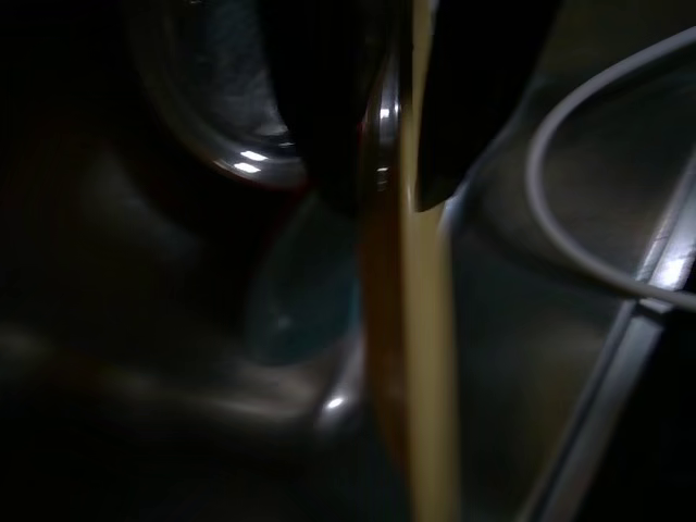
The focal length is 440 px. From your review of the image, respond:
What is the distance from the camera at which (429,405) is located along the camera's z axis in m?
0.078

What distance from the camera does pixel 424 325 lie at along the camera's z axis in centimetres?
7.5

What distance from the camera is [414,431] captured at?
7.8 centimetres

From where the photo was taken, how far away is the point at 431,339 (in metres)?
0.076

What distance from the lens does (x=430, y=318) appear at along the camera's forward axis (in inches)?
2.97

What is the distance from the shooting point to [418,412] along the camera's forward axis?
0.078m

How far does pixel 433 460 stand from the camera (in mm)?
80
